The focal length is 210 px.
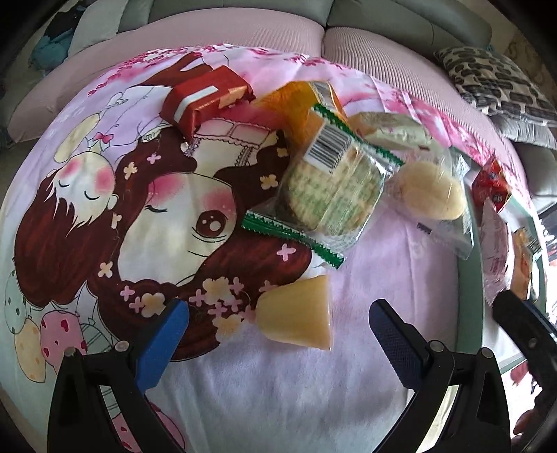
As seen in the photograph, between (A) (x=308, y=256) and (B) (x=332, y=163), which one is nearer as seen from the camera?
(B) (x=332, y=163)

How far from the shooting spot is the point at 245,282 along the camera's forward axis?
4.67 inches

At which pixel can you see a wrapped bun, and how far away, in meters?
(432, 190), 0.110 meters

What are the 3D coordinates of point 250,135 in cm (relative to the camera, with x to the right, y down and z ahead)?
(-2.2, -8.3, 15.5)

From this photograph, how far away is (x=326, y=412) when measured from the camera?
0.310 ft

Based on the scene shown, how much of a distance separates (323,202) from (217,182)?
0.07 meters

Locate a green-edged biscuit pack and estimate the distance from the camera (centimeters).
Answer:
(331, 192), 10.3 centimeters

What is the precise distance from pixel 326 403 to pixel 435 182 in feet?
0.50

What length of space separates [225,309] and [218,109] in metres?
0.16

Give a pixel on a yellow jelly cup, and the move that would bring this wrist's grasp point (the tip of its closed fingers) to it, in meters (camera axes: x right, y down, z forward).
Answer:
(299, 314), offset (0.011, 0.000, -0.036)

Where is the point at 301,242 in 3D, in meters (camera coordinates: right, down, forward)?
(0.015, 0.002, 0.130)

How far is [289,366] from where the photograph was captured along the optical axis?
104 millimetres

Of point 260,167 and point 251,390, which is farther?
point 260,167

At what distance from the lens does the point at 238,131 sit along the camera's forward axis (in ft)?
0.51

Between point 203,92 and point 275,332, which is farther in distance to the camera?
point 203,92

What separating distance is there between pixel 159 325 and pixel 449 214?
18.0 centimetres

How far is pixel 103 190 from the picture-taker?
12.4 cm

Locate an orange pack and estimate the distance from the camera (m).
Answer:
(296, 101), 0.124 m

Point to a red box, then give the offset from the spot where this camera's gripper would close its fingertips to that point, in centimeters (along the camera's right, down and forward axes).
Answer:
(205, 98), offset (-5.7, -14.7, 0.5)

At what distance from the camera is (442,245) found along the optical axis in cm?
14.2

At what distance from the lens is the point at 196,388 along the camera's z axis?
92 millimetres

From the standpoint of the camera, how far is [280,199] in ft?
0.36
